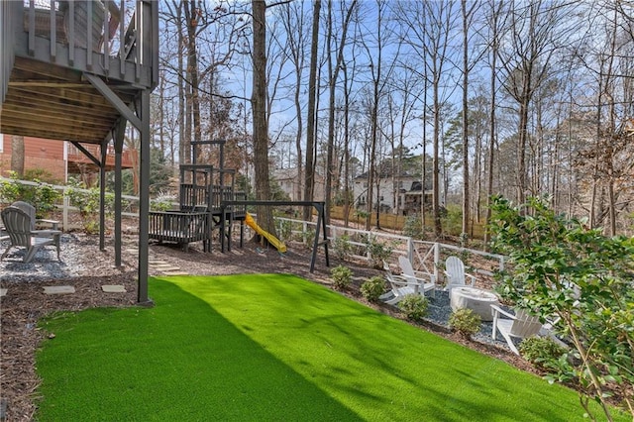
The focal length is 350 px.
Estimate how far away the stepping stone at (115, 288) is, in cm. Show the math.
Opposite edges: (101, 289), (125, 289)
Real size ≈ 33.7 cm
Apparent size = 125 - 101 = 24 px
Distance from the camera = focal length · real size / apparent size = 350 · 33.7 / 24 = 491.5 cm
